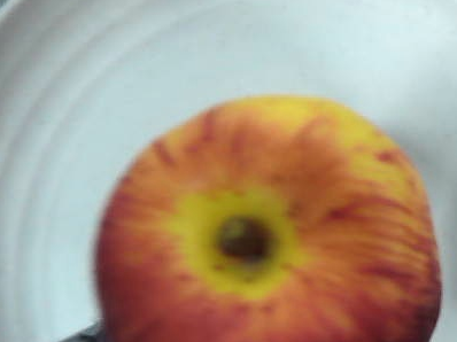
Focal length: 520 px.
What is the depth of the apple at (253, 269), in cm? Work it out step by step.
True size: about 6.7 cm
Edges: (99, 292), (435, 244)
Apparent size = sqrt((435 - 99)^2 + (292 - 244)^2) = 339 px
Depth = focal length * true size / apparent size = 520 * 6.7 / 339 = 10.3 cm
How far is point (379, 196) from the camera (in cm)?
9.8
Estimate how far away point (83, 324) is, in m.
0.163
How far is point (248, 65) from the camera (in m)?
0.166
